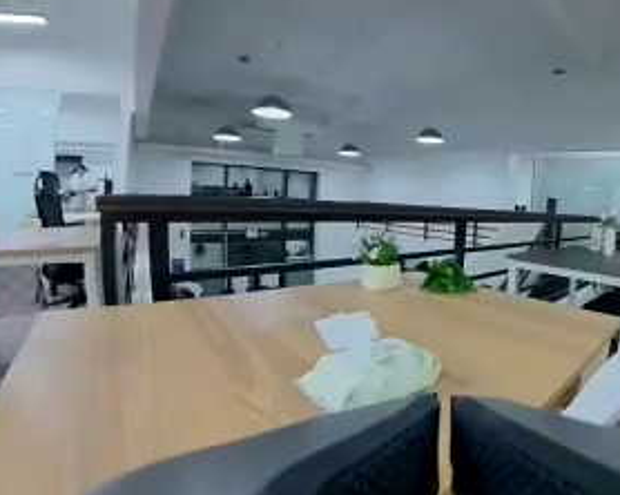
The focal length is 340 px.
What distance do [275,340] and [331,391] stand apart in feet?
0.94

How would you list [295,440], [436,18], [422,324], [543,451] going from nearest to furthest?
1. [543,451]
2. [295,440]
3. [422,324]
4. [436,18]

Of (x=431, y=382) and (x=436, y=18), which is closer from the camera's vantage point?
(x=431, y=382)

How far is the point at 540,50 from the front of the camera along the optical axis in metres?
3.50

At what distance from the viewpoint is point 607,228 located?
5.559 feet

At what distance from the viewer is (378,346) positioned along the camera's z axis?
1.526 ft

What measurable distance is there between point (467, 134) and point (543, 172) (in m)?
1.51

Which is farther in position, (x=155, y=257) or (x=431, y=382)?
(x=155, y=257)

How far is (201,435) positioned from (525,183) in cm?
572.3

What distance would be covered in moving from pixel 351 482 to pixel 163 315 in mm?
829

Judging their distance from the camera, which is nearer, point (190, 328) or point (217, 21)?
point (190, 328)

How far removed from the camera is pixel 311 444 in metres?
0.08

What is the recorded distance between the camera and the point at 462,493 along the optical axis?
0.296 feet

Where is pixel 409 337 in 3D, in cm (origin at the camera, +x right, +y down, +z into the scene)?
(19.4, 18.9, 66.2)

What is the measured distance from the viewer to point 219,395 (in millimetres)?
487

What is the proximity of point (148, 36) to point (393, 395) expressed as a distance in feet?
9.80

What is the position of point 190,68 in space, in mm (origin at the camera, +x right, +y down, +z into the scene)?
(-1986, -2685, 5078)

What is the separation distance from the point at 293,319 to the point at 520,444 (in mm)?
741

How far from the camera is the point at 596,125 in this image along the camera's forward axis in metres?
3.59

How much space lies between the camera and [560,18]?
2736 millimetres

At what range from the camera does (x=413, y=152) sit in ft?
19.34

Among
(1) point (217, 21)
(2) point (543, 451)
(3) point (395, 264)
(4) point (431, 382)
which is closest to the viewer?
(2) point (543, 451)

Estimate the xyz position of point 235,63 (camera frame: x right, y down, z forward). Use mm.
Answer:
(-1268, -2721, 4958)
